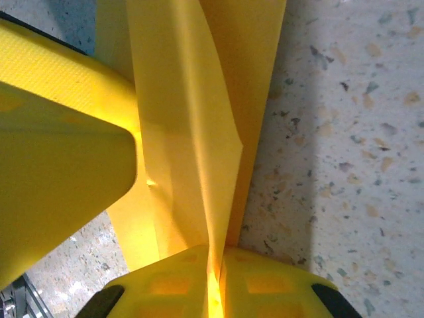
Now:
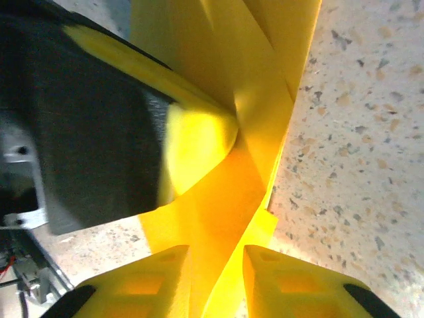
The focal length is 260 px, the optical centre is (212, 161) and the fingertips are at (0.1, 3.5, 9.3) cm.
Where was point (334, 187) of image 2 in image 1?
[314, 233]
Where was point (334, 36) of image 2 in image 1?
[314, 53]
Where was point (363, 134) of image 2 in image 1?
[348, 173]
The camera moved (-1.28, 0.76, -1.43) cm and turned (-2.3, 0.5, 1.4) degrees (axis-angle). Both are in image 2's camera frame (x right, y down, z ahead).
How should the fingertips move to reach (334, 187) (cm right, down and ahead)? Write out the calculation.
Same point in image 1: (314, 233)
Lens distortion: small
With the camera's turn undone = (314, 233) rotated by (2.3, -0.5, -1.4) degrees = (312, 219)
Parallax in y = 219 - 187 = 32 px
Pixels from centre = 219 - 161 = 58 px
Depth = (focal length * move down - pixels from centre * move ahead) / parallax = (260 * 0.76 - 58 * (-1.43)) / 32 = (197.6 - (-82.94)) / 32 = 280.54 / 32 = 8.8 cm
Right of the camera = (x - centre x) * depth / focal length = (334 - 212) * 8.8 / 260 = 4.1 cm
Down from the camera = (y - centre y) * depth / focal length = (187 - 161) * 8.8 / 260 = 0.9 cm
From the fingertips = (right, down, depth) - fingertips = (4.1, 0.9, 8.8) - (0.1, 3.5, 9.3) = (4.0, -2.6, -0.5) cm
Is that point where the fingertips would close? no
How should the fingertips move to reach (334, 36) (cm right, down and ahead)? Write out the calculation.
Same point in image 1: (314, 53)
Lens distortion: small
With the camera's turn undone = (314, 53) rotated by (2.3, -0.5, -1.4) degrees = (310, 38)
Parallax in x = 310 - 334 = -24 px
Pixels from centre = 310 - 212 = 98 px
Depth = (focal length * move right - pixels from centre * move ahead) / parallax = (260 * (-1.28) - 98 * (-1.43)) / (-24) = (-332.8 - (-140.14)) / (-24) = -192.66 / (-24) = 8.0 cm
Right of the camera = (x - centre x) * depth / focal length = (334 - 212) * 8.0 / 260 = 3.8 cm
Down from the camera = (y - centre y) * depth / focal length = (36 - 161) * 8.0 / 260 = -3.8 cm
From the fingertips = (right, down, depth) - fingertips = (3.8, -3.8, 8.0) - (0.1, 3.5, 9.3) = (3.7, -7.3, -1.3) cm
Is that point where the fingertips would close? no
